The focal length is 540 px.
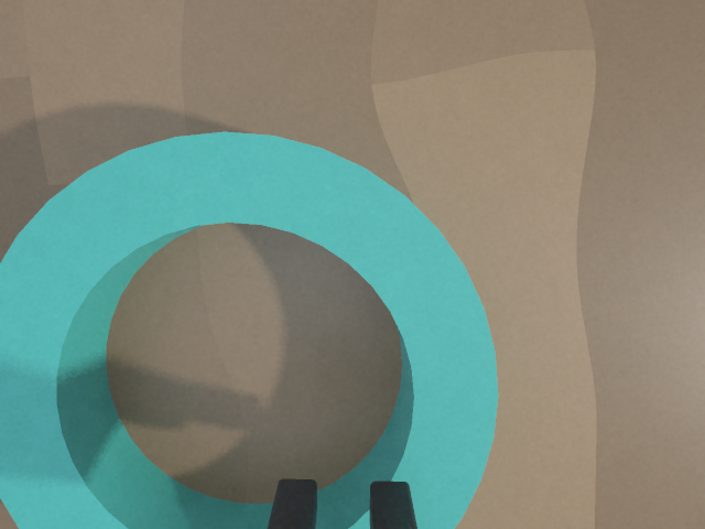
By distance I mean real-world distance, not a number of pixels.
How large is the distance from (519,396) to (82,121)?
0.129 metres

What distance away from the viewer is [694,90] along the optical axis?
13.2cm

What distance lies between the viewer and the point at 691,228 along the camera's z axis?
0.136m

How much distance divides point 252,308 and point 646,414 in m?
0.107

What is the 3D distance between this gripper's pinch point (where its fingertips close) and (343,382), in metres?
0.031

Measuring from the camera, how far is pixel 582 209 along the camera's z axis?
0.444 feet

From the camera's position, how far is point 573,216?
13.6 cm

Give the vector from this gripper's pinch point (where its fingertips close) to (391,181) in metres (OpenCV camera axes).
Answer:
(0.012, -0.071, 0.018)

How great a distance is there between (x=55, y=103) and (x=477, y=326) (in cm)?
11.2

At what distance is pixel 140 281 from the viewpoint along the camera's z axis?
136 millimetres

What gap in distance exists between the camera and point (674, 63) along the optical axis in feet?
0.431

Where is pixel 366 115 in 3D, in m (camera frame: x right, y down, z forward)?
(0.003, -0.036, 0.132)

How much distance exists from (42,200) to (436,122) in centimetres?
9.9

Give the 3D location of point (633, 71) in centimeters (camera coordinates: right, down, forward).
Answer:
(6.8, -4.7, 13.1)

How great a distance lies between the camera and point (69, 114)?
0.131 metres

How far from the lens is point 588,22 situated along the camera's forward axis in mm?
130

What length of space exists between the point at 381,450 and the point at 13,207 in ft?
0.358

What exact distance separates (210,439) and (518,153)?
107mm

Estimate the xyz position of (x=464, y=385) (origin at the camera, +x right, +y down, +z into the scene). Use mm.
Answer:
(24, 26, 116)

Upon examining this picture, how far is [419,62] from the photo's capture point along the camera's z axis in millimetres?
130
